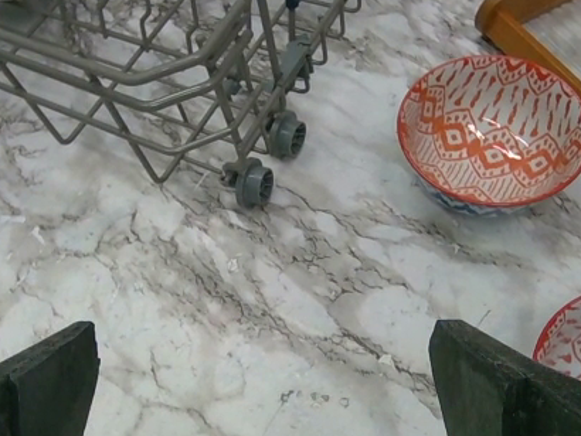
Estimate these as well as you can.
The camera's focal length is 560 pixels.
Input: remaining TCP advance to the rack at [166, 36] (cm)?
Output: That'd be 39 cm.
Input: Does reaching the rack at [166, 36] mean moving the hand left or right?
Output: From what I can see, left.
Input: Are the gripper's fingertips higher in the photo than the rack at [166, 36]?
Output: No.
